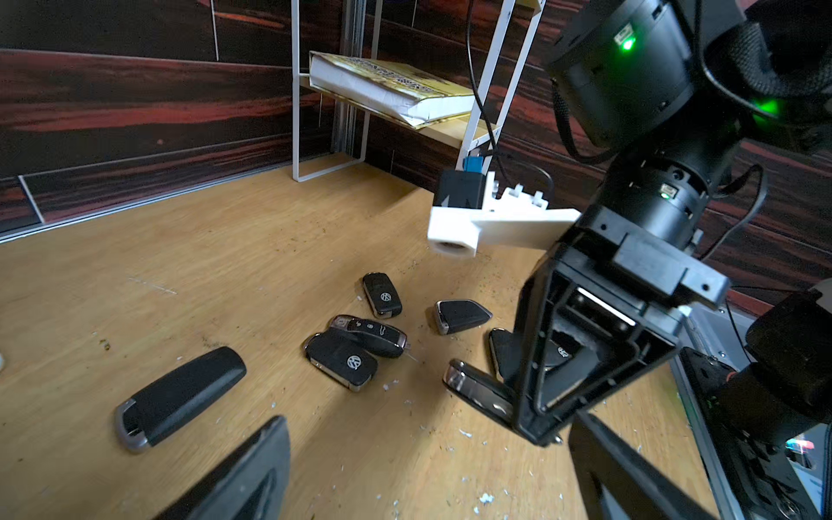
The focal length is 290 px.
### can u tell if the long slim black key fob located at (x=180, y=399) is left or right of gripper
From what I can see, left.

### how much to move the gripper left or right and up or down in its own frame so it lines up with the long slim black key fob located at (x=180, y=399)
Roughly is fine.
Go 0.18 m left and 0.09 m down.

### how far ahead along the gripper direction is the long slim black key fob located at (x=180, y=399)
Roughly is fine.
0.08 m.

